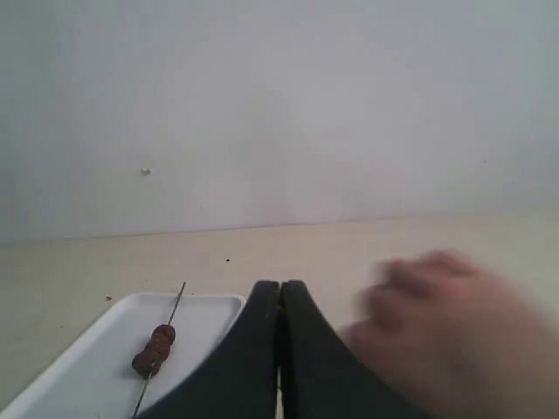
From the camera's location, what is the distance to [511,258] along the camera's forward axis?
1.721ft

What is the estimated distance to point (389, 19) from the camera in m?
0.571

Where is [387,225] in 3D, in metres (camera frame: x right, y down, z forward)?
(0.169, 0.051, 0.668)

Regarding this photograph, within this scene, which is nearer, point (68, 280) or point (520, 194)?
point (520, 194)

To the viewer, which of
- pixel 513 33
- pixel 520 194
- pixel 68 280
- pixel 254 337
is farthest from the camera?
pixel 68 280

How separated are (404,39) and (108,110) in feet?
1.544

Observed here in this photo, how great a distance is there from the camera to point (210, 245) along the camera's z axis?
71.5 cm

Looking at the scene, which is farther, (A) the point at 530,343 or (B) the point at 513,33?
(B) the point at 513,33

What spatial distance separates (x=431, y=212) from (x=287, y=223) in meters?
0.231

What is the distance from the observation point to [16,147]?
778 mm

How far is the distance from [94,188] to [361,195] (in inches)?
18.68

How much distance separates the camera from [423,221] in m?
0.664

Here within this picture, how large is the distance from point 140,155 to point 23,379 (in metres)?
0.376

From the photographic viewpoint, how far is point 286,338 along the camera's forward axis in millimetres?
93

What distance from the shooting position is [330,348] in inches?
3.22

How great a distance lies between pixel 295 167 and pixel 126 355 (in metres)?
0.361

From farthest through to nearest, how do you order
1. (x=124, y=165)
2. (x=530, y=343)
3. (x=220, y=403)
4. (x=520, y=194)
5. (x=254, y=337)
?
(x=124, y=165) → (x=520, y=194) → (x=530, y=343) → (x=254, y=337) → (x=220, y=403)

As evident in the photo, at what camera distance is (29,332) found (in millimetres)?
566

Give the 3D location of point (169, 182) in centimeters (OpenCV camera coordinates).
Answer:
(-18.9, -1.7, 74.7)

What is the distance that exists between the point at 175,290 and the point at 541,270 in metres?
0.455

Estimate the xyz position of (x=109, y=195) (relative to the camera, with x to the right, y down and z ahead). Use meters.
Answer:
(-0.305, 0.005, 0.784)

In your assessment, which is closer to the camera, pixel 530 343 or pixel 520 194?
pixel 530 343

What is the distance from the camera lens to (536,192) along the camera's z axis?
0.631m
